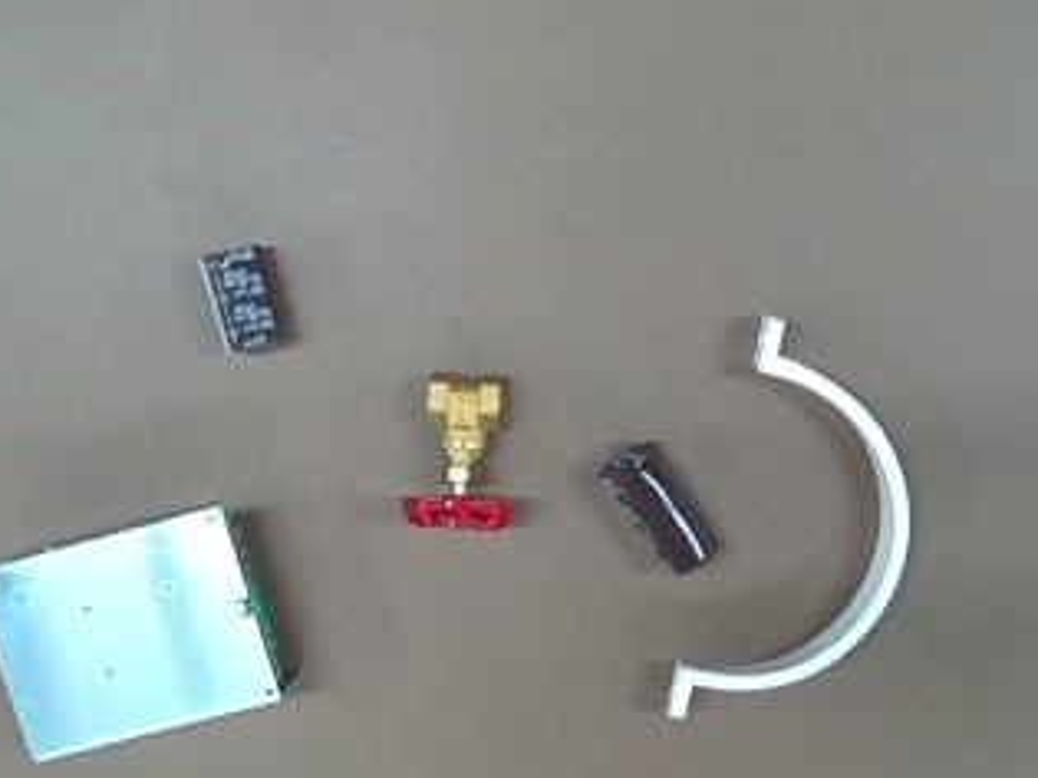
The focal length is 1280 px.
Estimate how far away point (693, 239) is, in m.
0.607
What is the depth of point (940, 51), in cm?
58.9
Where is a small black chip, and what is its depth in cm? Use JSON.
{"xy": [238, 275], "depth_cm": 59.5}
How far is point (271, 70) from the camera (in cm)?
59.9
